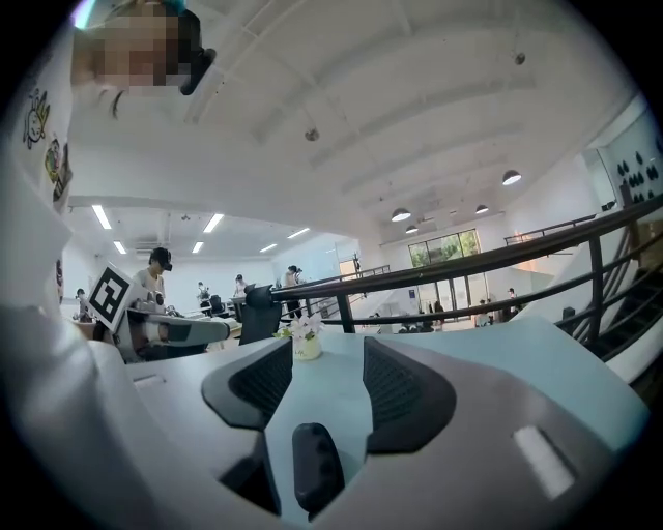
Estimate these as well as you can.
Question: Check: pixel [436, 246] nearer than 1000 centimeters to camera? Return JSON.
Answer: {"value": true}

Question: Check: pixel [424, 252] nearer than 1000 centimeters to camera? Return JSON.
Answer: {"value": true}

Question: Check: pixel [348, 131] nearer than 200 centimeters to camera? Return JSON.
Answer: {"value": false}

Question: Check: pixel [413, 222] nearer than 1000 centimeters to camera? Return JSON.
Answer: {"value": true}

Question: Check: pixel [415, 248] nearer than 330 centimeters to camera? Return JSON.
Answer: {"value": false}

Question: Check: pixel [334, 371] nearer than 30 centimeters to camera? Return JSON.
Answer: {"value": false}

